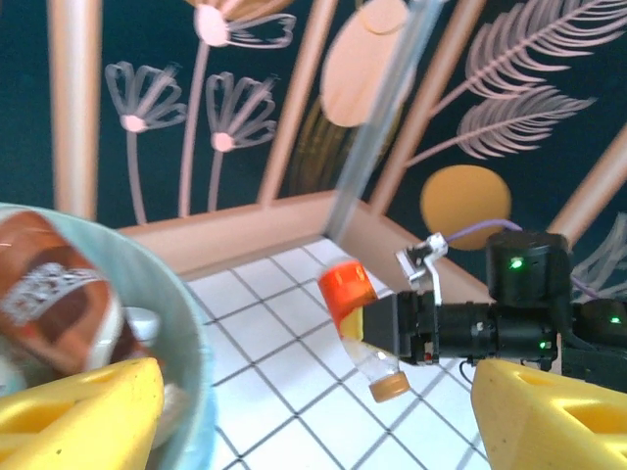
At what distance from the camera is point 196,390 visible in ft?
0.67

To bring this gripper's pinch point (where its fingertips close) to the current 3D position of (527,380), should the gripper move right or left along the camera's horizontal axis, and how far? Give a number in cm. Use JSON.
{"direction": "right", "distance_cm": 4.3}

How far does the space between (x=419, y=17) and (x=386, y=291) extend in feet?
1.84

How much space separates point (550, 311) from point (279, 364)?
0.39 metres

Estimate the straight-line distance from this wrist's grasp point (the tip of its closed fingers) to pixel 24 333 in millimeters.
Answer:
186

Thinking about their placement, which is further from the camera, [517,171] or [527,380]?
[517,171]

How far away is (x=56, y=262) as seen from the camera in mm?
218

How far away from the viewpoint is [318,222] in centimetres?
97.8

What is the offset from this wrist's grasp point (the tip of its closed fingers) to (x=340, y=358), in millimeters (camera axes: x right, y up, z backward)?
(47, -171, -559)

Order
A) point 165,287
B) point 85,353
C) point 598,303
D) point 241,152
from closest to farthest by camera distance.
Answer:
point 85,353 → point 165,287 → point 598,303 → point 241,152

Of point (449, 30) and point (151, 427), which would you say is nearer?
point (151, 427)

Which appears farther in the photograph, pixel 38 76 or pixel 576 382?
pixel 38 76

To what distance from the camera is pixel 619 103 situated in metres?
0.59

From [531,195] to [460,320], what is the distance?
17.56 inches

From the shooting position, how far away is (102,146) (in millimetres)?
485

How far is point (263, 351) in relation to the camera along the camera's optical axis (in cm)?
61.5

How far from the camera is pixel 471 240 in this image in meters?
0.79

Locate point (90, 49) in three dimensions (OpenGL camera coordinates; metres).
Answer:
(-0.239, 0.203, -0.415)

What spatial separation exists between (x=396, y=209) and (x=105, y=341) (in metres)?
0.76

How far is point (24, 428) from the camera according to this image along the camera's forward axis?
70 mm

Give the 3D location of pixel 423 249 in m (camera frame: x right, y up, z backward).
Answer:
(0.123, -0.013, -0.425)

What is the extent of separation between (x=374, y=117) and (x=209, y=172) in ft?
1.35

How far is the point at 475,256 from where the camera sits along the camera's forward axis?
795 millimetres

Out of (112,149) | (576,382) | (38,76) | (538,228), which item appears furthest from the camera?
(538,228)

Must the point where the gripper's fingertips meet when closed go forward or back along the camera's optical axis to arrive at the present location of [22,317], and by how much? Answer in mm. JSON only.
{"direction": "forward", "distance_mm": 108}

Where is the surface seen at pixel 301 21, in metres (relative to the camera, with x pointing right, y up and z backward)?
(-0.016, 0.328, -0.584)

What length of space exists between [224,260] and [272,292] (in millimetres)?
120
